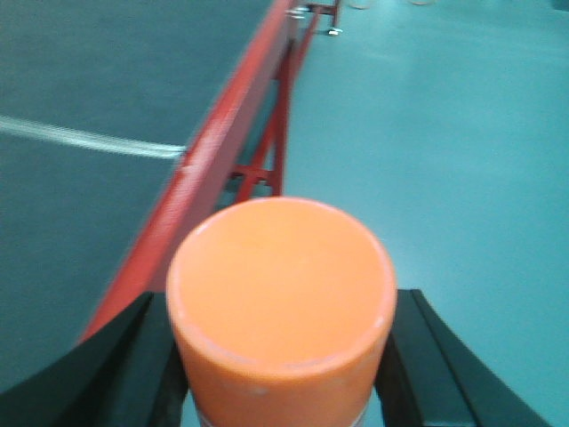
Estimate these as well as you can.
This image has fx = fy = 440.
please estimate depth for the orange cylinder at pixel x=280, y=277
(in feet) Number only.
0.3

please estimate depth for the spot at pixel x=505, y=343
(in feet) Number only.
4.9

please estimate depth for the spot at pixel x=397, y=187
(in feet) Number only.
5.7

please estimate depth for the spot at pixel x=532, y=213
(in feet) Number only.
5.7

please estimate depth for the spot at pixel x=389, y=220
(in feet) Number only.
5.3

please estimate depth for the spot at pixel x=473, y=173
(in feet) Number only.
5.8

